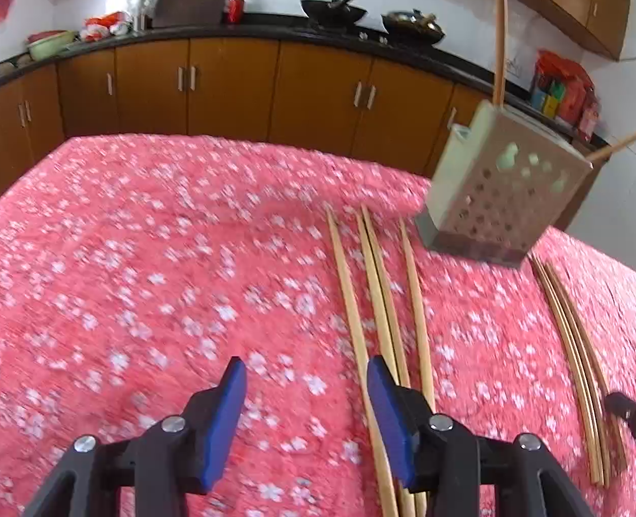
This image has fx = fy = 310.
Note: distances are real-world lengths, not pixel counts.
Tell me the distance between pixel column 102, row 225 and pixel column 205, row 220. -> Looks like 9.6 cm.
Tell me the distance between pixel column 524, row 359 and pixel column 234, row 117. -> Looks like 140.0 cm.
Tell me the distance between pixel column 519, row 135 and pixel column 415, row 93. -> Looks like 122.5 cm.
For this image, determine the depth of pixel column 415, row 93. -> The depth is 120.0 cm.
